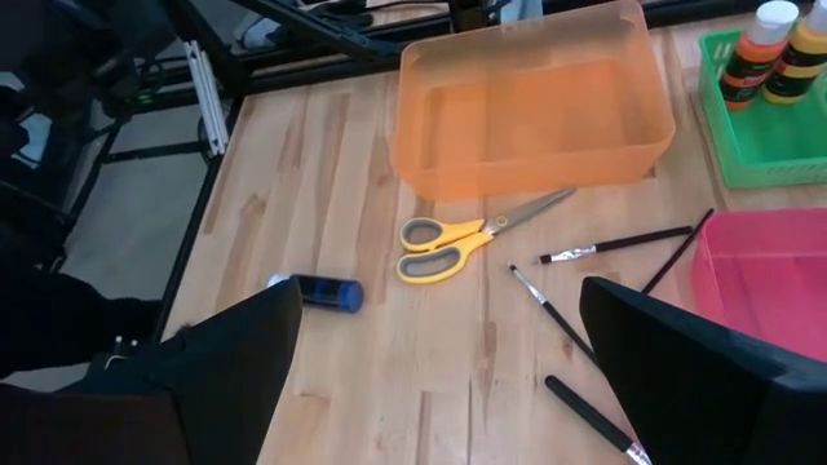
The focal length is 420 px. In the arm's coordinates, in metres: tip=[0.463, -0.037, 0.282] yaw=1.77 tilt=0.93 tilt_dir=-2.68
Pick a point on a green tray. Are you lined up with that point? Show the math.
Green tray: pixel (768, 136)
Going straight down, the gripper lands at: (537, 419)
Gap right in the image: about 0.243 m
Gap up in the image: about 0.234 m
Image right, in the arm's axes = (cos(yaw), sin(yaw)) = (cos(1.77), sin(1.77)) = (-0.198, 0.980)
Image up, in the arm's axes = (-sin(yaw), cos(yaw)) = (-0.980, -0.198)
Move = gap right * image right + gap up * image up = 0.243 * (-0.198, 0.980) + 0.234 * (-0.980, -0.198) = (-0.277, 0.192) m
Goal = tip + move = (0.463, -0.037) + (-0.277, 0.192) = (0.186, 0.155) m
Distance to move = sqrt((-0.277)^2 + 0.192^2) = 0.337 m
Lined up (within 0.02 m)? 0.337 >= 0.02, so no
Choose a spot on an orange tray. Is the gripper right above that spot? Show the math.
Orange tray: pixel (535, 114)
Going straight down, the gripper lands at: (537, 419)
Gap right in the image: about 0.043 m
Gap up in the image: about 0.316 m
Image right, in the arm's axes = (cos(yaw), sin(yaw)) = (cos(1.77), sin(1.77)) = (-0.198, 0.980)
Image up, in the arm's axes = (-sin(yaw), cos(yaw)) = (-0.980, -0.198)
Move = gap right * image right + gap up * image up = 0.043 * (-0.198, 0.980) + 0.316 * (-0.980, -0.198) = (-0.318, -0.020) m
Goal = tip + move = (0.463, -0.037) + (-0.318, -0.020) = (0.145, -0.057) m
Distance to move = sqrt((-0.318)^2 + (-0.020)^2) = 0.319 m
Lined up (within 0.02 m)? 0.319 >= 0.02, so no
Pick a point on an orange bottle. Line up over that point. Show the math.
Orange bottle: pixel (763, 40)
Going straight down, the gripper lands at: (537, 419)
Gap right in the image: about 0.226 m
Gap up in the image: about 0.269 m
Image right, in the arm's axes = (cos(yaw), sin(yaw)) = (cos(1.77), sin(1.77)) = (-0.198, 0.980)
Image up, in the arm's axes = (-sin(yaw), cos(yaw)) = (-0.980, -0.198)
Move = gap right * image right + gap up * image up = 0.226 * (-0.198, 0.980) + 0.269 * (-0.980, -0.198) = (-0.308, 0.168) m
Goal = tip + move = (0.463, -0.037) + (-0.308, 0.168) = (0.155, 0.131) m
Distance to move = sqrt((-0.308)^2 + 0.168^2) = 0.351 m
Lined up already (within 0.02 m)? 0.351 >= 0.02, so no
